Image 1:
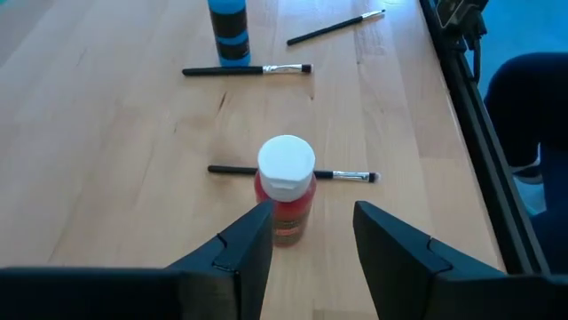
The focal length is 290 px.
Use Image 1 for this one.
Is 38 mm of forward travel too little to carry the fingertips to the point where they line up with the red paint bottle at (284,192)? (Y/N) N
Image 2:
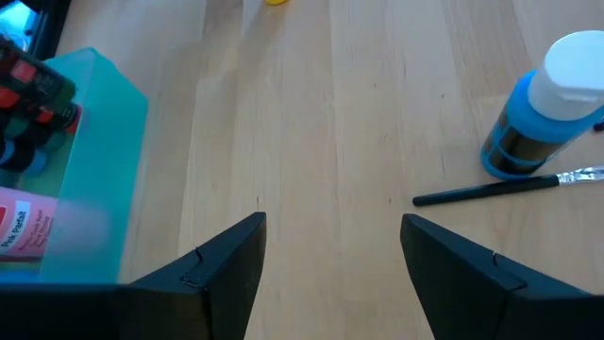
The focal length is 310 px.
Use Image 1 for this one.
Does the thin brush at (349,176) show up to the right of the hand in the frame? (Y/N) Y
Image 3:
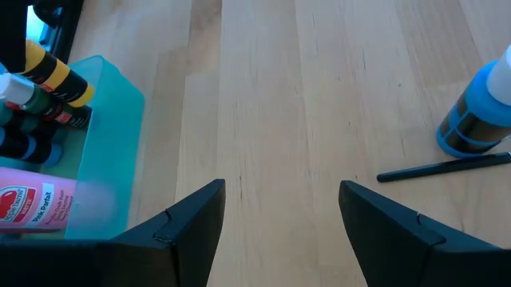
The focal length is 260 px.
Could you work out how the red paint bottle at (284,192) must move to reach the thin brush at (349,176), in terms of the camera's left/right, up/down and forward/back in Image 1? right 53 mm, up 3 mm, forward 105 mm
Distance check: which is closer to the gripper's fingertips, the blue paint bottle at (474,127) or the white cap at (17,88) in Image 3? the blue paint bottle
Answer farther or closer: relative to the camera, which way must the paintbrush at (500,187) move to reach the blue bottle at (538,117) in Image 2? closer
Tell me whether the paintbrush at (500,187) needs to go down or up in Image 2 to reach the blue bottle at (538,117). up
